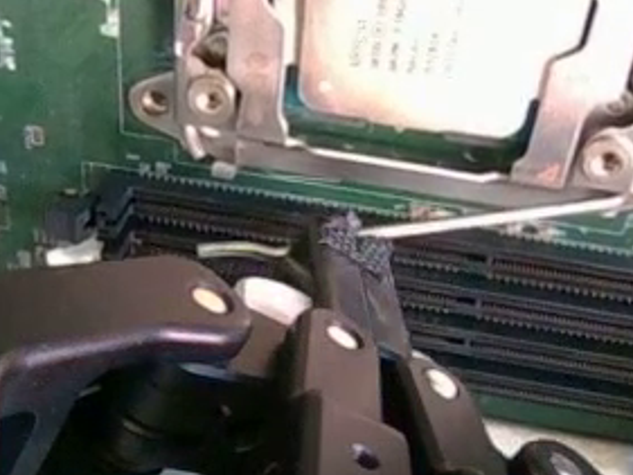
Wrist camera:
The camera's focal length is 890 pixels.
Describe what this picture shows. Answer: A dark, jointed robotic gripper reaches over a green circuit board with long black slots and a metal-topped processor held in a metal frame.
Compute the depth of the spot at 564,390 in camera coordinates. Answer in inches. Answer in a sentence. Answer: The spot at 564,390 appears at a camera distance of 7.3in.
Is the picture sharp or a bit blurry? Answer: It is a bit blurry, with fine details such as the small lettering hard to read.
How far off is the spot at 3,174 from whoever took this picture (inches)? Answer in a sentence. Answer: The camera is separated from the spot at 3,174 by 7.2in.
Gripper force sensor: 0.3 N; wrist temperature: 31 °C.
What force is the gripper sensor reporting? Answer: The gripper force sensor reports 0.3 N.
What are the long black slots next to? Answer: They are next to the metal frame that holds the processor.
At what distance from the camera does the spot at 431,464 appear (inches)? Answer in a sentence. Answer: The spot at 431,464 appears at a camera distance of 4.2in.
